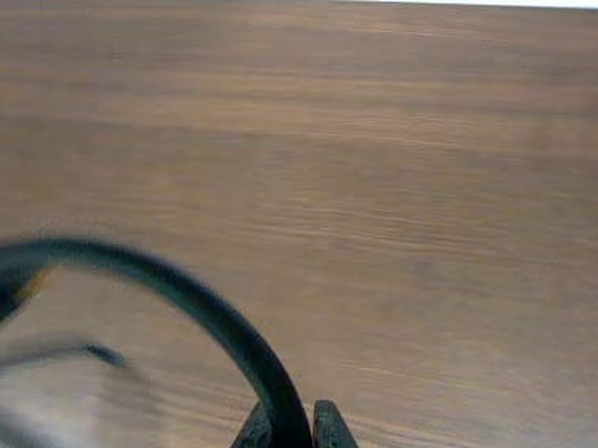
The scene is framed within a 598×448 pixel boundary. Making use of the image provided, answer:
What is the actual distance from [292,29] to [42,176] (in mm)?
295

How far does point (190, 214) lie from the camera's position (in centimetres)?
49.5

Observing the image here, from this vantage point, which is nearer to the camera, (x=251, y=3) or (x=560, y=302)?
(x=560, y=302)

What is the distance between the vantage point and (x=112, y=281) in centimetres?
49.1

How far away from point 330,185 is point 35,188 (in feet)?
0.991

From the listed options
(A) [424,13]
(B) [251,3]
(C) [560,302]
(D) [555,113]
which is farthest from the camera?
(B) [251,3]

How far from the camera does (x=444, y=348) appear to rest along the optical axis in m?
0.428

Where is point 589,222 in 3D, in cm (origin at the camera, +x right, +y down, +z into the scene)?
(24.5, -0.1, 43.6)

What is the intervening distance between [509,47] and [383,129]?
0.140m

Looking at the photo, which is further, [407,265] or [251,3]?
[251,3]

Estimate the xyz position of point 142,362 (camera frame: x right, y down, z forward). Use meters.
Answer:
(-0.142, 0.126, 0.465)

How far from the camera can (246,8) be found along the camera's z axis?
0.541 m

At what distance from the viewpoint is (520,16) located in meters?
0.492

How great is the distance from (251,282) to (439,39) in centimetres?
29.1

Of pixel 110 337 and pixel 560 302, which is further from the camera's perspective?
pixel 110 337

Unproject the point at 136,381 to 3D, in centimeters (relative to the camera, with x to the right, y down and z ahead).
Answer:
(-14.7, 14.3, 46.1)

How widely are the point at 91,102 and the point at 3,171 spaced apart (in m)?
0.116

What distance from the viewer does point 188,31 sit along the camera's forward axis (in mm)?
546

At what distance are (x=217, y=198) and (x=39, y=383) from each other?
24.0 centimetres

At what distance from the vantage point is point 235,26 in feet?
1.767

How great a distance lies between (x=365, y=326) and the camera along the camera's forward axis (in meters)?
0.443

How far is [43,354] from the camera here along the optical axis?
1.581 feet

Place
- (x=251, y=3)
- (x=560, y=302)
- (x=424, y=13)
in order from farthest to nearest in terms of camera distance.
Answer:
(x=251, y=3) → (x=424, y=13) → (x=560, y=302)
